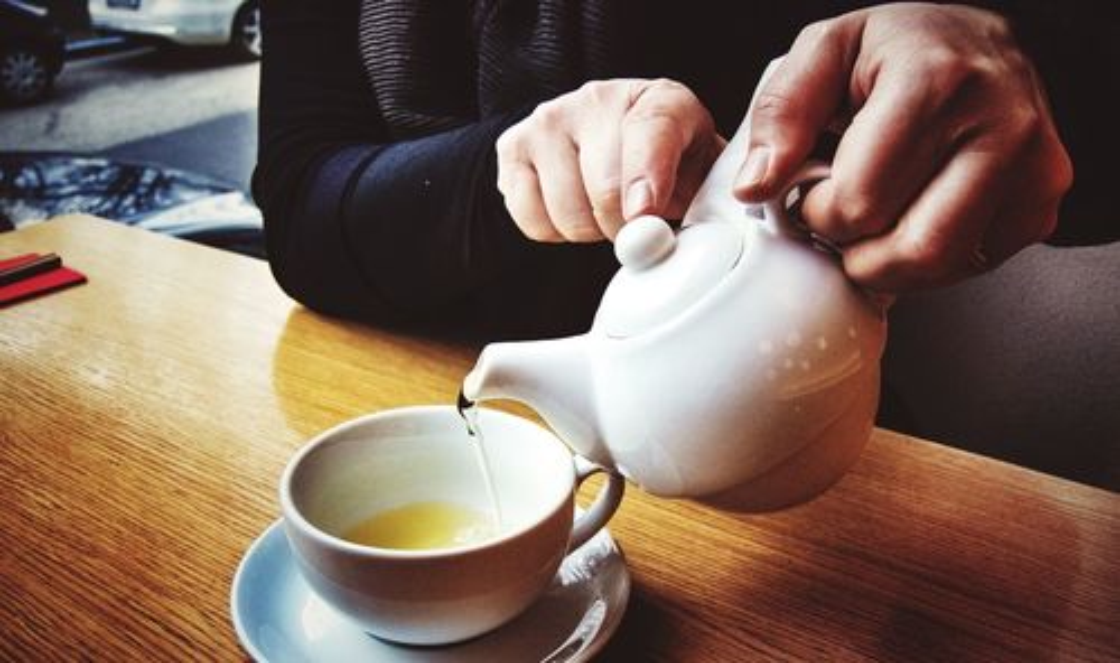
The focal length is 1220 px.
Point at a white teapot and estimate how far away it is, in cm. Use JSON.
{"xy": [711, 357], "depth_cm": 42.7}
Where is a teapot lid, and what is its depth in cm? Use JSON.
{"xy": [664, 272], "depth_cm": 44.7}
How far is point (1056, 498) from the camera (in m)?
0.592
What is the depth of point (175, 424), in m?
0.637
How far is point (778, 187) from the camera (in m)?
0.446
